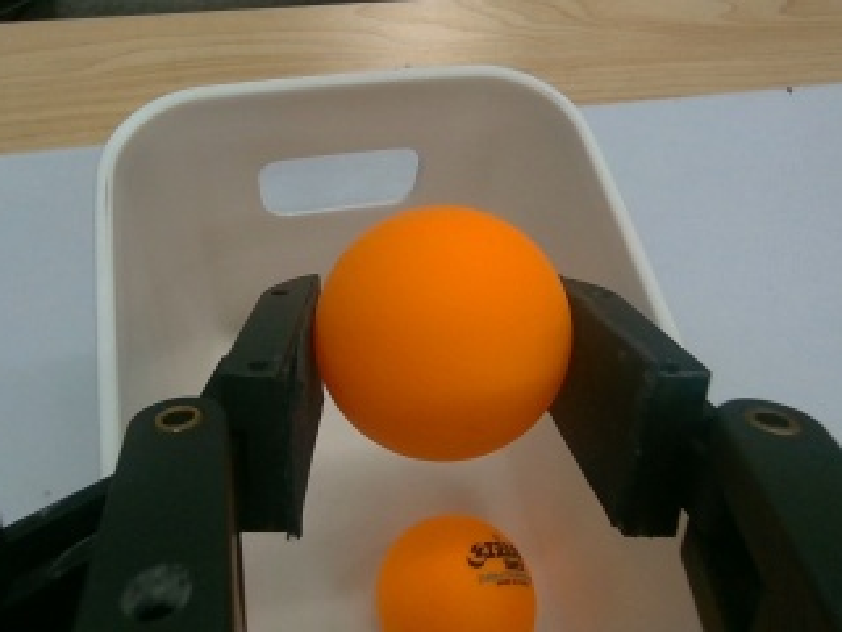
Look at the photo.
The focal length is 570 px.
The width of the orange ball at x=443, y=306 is four centimetres.
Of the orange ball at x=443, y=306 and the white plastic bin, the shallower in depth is the orange ball.
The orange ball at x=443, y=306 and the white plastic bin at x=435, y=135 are seven centimetres apart.
